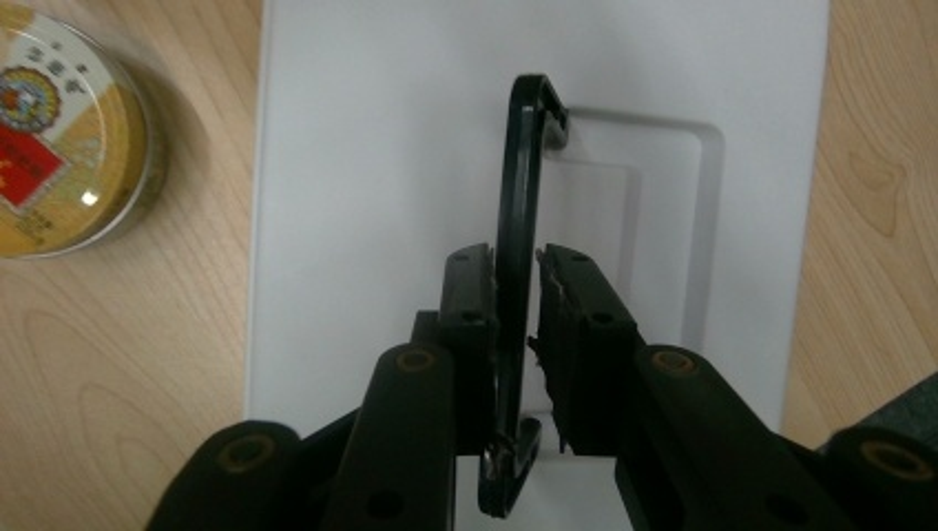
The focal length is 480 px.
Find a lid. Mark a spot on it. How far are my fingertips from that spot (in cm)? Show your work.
Where the fingertips would meet: at (506, 293), depth ≈ 11.2 cm
Lid: at (377, 167), depth ≈ 14.0 cm
Ahead = object depth - fingertip depth = 14.0 - 11.2 = 2.8 cm
Right of the fingertips ≈ -3.5 cm
Down from the fingertips ≈ -3.5 cm
Total distance = √(ahead² + right² + down²) = √(2.8² + (-3.5)² + (-3.5)²) = 5.7 cm
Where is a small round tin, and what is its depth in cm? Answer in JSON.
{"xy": [63, 133], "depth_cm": 13.3}
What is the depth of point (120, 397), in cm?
16.3
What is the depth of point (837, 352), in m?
0.19
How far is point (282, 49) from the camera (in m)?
0.14
